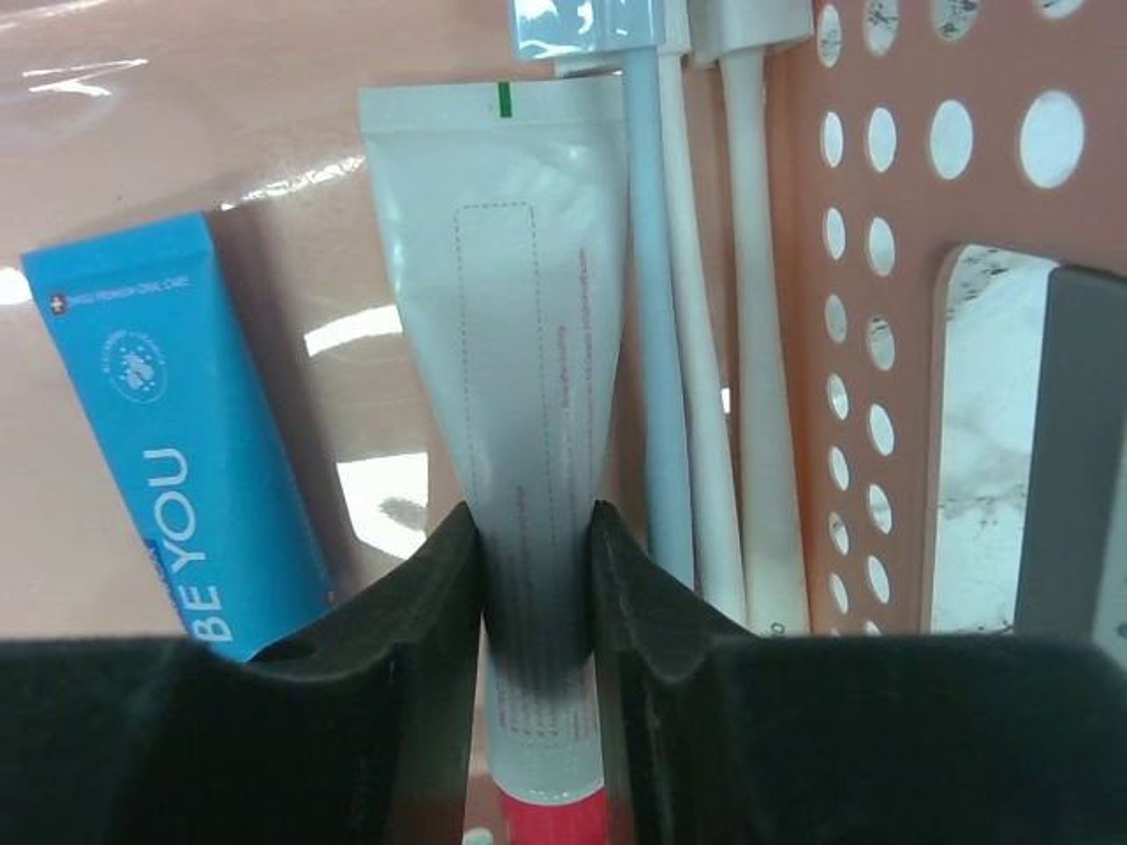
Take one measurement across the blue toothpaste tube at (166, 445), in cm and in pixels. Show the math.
Real size ≈ 3.4 cm
Edge pixels: (109, 466), (272, 408)
Apparent size = √((272 - 109)² + (466 - 408)²) = 173 px
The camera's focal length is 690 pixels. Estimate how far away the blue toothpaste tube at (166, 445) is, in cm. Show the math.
Depth = focal length × real size / apparent size = 690 × 3.4 / 173 = 13.6 cm
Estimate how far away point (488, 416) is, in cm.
12.4
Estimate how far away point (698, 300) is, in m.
0.127
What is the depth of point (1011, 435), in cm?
15.8
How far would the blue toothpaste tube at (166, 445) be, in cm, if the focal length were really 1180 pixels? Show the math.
Depth = focal length × real size / apparent size = 1180 × 3.4 / 173 = 23.2 cm
